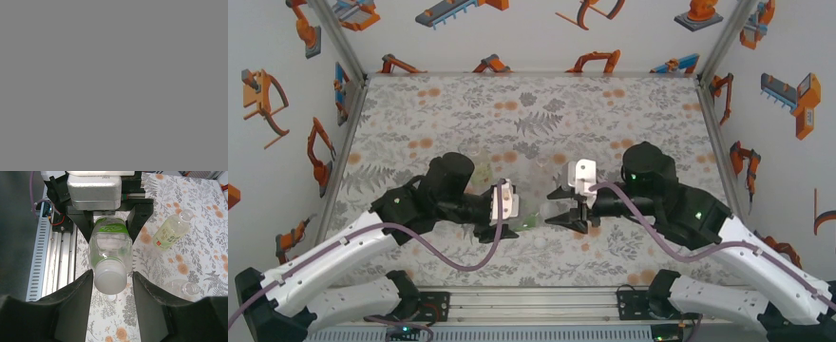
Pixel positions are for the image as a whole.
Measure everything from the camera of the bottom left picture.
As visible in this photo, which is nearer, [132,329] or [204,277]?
[132,329]

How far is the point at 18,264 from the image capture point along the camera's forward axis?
0.432 m

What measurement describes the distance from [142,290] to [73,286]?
47 mm

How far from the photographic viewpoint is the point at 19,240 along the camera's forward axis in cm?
46.1

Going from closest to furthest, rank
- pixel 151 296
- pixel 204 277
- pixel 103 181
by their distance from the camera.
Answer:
pixel 151 296, pixel 103 181, pixel 204 277

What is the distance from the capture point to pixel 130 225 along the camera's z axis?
19.9cm

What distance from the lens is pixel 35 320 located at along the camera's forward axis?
0.158 feet

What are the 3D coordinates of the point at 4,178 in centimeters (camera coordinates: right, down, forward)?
(-42.2, -30.4, 54.4)

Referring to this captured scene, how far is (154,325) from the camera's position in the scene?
6.9cm

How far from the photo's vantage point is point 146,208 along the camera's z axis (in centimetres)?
16.6

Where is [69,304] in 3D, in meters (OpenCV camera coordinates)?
(-0.023, 0.025, 0.072)

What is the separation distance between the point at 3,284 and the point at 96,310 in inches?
10.97

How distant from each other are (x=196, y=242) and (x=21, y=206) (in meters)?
0.686

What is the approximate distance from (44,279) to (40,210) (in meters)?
0.262

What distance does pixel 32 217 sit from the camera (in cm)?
50.0

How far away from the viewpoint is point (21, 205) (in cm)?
51.1

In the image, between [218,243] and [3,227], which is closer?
[3,227]
